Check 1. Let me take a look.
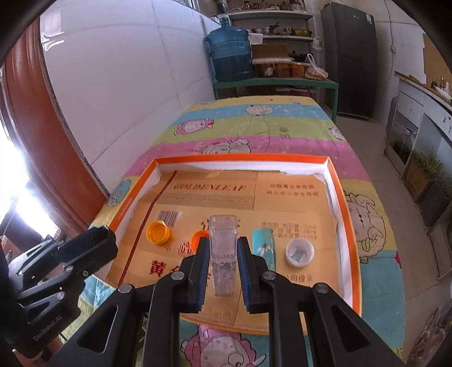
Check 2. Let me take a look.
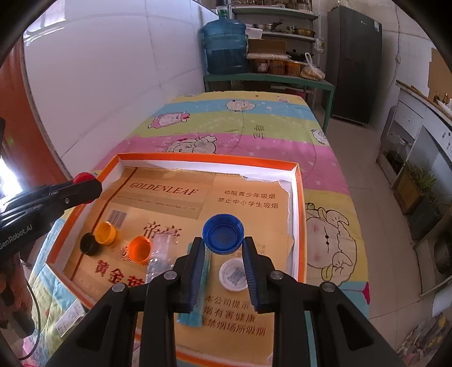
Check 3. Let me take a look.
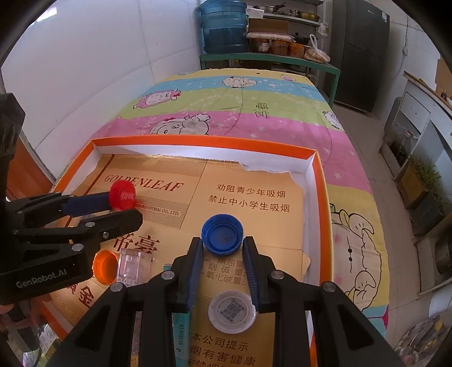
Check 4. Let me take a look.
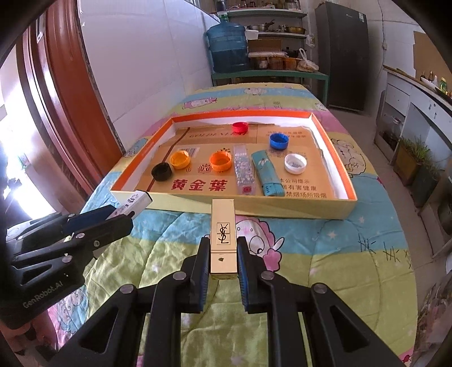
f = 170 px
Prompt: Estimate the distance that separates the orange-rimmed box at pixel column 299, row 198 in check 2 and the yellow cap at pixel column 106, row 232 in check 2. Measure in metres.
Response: Best guess: 0.238 meters.

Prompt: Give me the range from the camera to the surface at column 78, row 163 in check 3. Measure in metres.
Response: 0.179 meters.

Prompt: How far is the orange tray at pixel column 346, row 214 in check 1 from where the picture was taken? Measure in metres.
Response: That's 0.158 meters.

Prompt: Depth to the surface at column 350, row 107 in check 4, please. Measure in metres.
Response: Estimated at 1.561 meters.

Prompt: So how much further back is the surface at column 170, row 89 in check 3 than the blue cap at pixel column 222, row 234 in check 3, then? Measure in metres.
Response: It's 0.253 meters farther away.

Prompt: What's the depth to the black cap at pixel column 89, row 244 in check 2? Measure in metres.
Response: 0.168 meters, roughly.

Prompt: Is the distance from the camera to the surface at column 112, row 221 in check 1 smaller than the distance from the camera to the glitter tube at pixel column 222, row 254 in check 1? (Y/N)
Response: N

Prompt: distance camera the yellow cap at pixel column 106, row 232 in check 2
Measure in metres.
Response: It's about 0.183 meters away.

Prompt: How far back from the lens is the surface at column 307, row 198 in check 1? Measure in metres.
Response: Its depth is about 0.214 meters.

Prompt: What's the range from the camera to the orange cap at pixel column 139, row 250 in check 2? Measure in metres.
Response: Roughly 0.168 meters from the viewpoint.

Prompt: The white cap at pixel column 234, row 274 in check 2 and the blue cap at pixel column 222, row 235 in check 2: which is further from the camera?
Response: The white cap sits farther back.

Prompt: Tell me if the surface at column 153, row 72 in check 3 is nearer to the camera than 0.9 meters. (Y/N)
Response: Y

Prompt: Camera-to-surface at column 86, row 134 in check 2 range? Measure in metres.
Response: Looks like 0.278 meters.

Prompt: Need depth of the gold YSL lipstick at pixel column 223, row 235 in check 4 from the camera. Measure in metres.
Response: Around 0.116 meters.

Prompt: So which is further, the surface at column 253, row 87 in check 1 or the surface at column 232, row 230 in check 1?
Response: The surface at column 253, row 87 in check 1 is more distant.

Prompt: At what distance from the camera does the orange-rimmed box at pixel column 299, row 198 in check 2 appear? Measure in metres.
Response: 0.178 meters or so.

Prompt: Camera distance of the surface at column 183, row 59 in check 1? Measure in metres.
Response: It's about 0.563 meters away.

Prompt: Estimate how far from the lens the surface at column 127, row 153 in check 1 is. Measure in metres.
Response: Maybe 0.365 meters.

